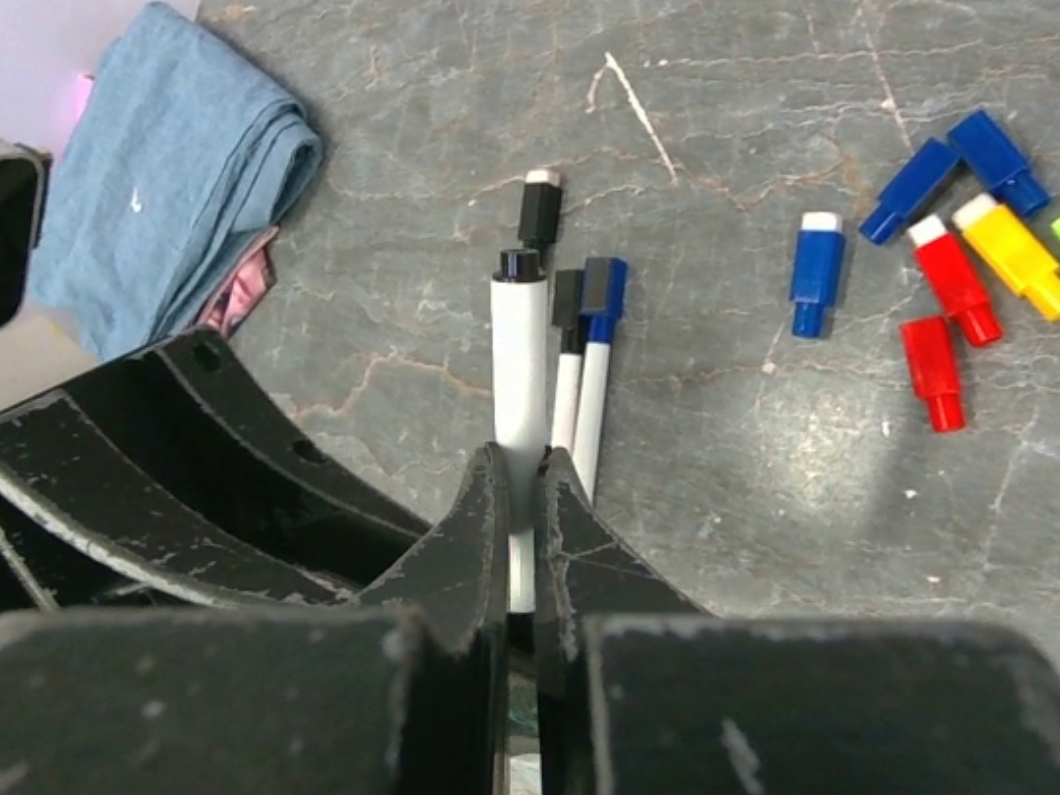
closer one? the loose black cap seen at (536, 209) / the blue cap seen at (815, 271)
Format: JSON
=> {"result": "blue cap"}
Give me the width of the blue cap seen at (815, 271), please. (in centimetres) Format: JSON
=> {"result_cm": 1.5}
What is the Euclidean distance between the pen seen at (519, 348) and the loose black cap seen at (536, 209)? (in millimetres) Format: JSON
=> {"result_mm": 190}
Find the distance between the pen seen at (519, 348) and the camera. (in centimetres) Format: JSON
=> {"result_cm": 13.5}
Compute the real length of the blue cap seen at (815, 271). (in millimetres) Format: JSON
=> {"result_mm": 41}
